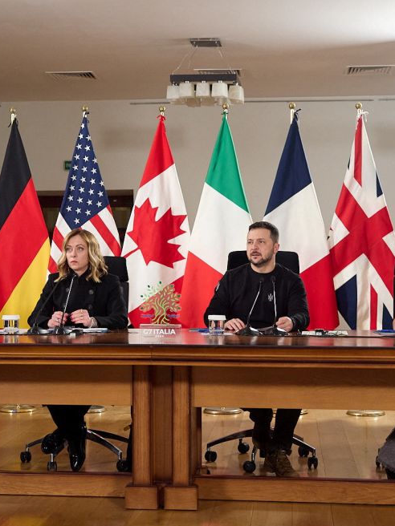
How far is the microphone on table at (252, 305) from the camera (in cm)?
405.9
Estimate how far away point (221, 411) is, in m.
5.91
